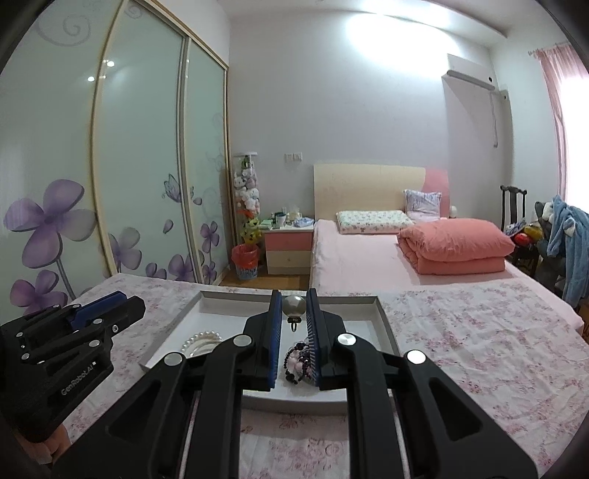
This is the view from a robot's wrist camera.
How far from the camera would you say the spot at <319, 99> is?
199 cm.

Is the spot at <266, 262> or the spot at <380, 342> the nearer one?
The spot at <380, 342>.

Is the spot at <335, 103> more than 100 cm from where the picture was taken? Write 1 for yes and 0 for no.
1

How far off is the spot at <297, 125> from whoever took this picture?
209 cm.

Estimate the true distance between the spot at <380, 342> and the spot at <266, 262>.
199 cm.

What's the camera depth reading for the spot at <244, 399>?
19 cm.

If I'm looking through this camera, how far away is the spot at <232, 84>?
201 cm.

